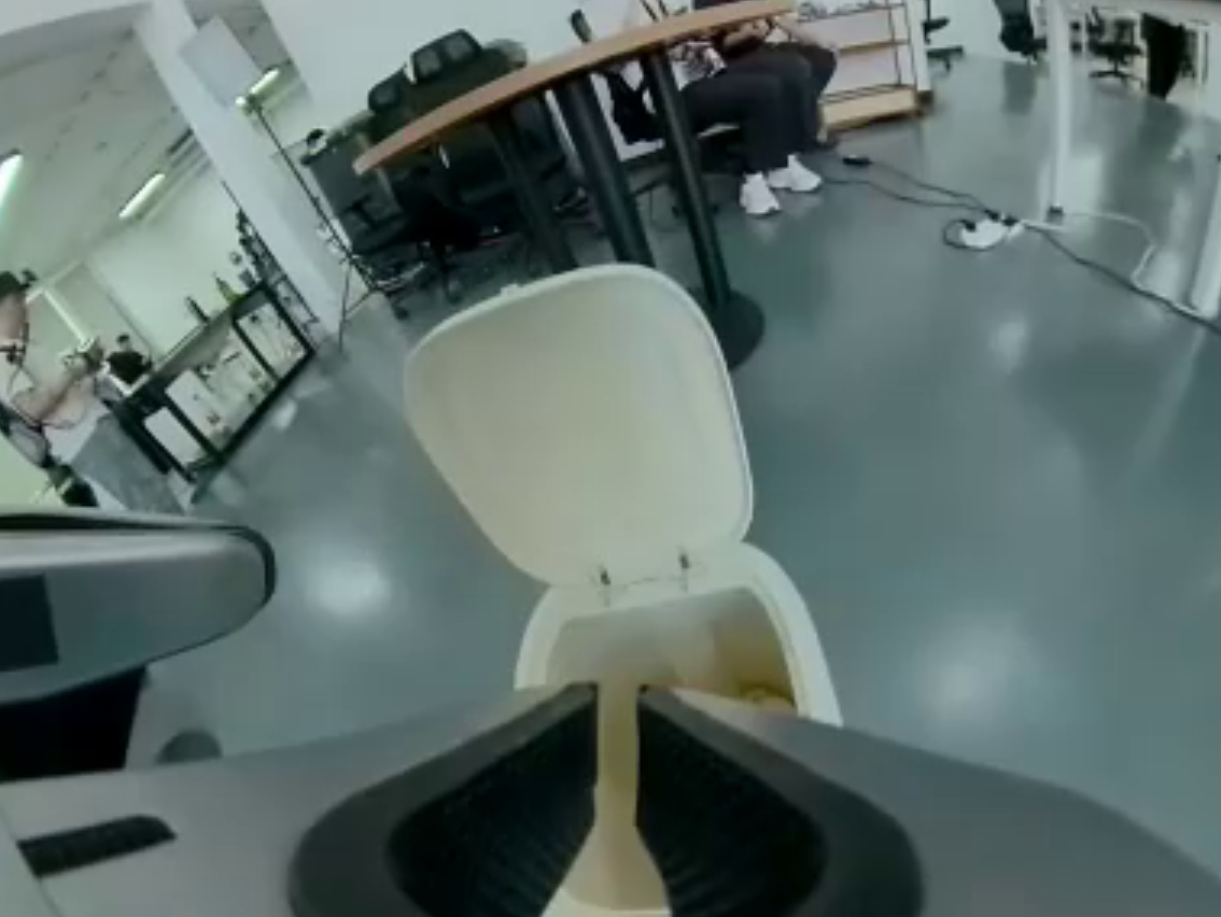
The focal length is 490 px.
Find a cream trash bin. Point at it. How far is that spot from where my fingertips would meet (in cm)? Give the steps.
Where the fingertips would meet: pixel (582, 688), depth ≈ 10.7 cm
Cream trash bin: pixel (579, 414), depth ≈ 28.7 cm
Ahead = object depth - fingertip depth = 28.7 - 10.7 = 18.0 cm
Right of the fingertips ≈ -1.3 cm
Down from the fingertips ≈ -7.9 cm
Straight-line distance = √(ahead² + right² + down²) = √(18.0² + (-1.3)² + (-7.9)²) = 19.7 cm
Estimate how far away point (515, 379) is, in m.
0.27
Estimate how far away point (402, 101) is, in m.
2.04
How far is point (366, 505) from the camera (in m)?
1.35
